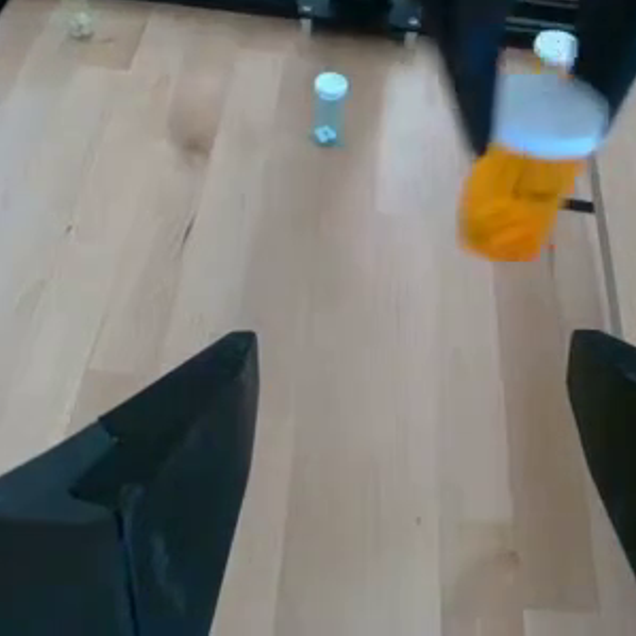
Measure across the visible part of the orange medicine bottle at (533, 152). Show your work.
Real span: about 3.7 cm
Edges: (491, 138), (582, 169)
Apparent span = sqrt((582 - 491)^2 + (169 - 138)^2) = 96 px
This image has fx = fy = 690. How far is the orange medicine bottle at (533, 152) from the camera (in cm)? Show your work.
Distance = focal length * real span / apparent span = 690 * 3.7 / 96 = 26.6 cm
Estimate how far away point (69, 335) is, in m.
0.463
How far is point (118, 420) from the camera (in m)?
0.074
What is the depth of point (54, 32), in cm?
65.6
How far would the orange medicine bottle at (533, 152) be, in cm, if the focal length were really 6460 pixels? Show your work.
Distance = focal length * real span / apparent span = 6460 * 3.7 / 96 = 249.0 cm
